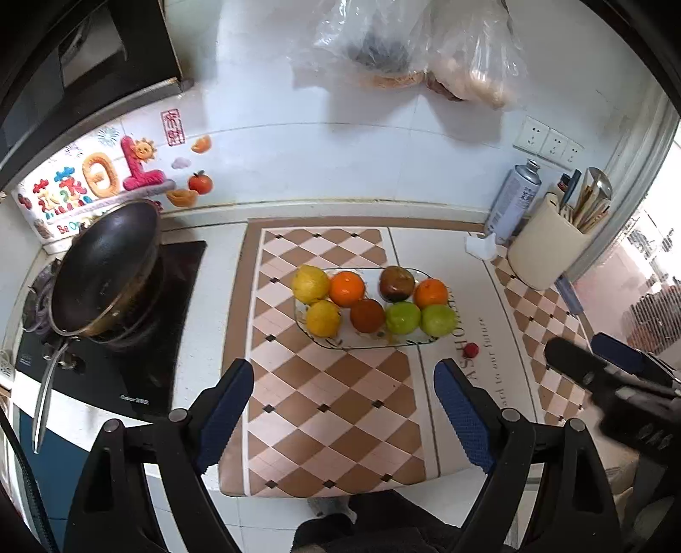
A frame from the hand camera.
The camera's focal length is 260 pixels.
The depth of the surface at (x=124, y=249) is forty centimetres.
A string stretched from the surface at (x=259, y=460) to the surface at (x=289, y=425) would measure seven centimetres.
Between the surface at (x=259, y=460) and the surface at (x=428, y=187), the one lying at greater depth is the surface at (x=428, y=187).
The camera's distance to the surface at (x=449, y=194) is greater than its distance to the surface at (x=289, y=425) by twenty-four centimetres.
